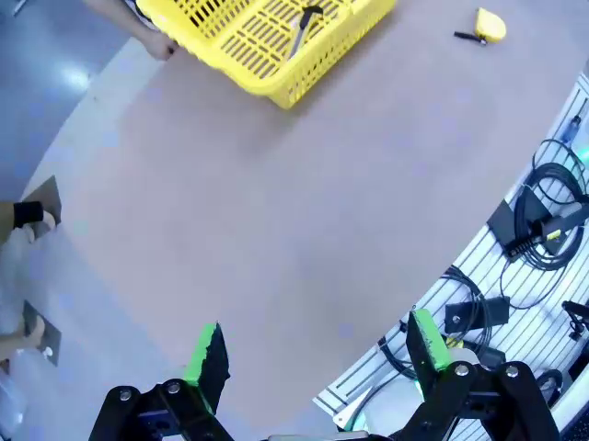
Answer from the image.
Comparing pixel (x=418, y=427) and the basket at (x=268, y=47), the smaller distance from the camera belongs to pixel (x=418, y=427).
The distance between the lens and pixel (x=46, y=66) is 162 centimeters.
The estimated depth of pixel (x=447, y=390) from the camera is 8 centimeters.
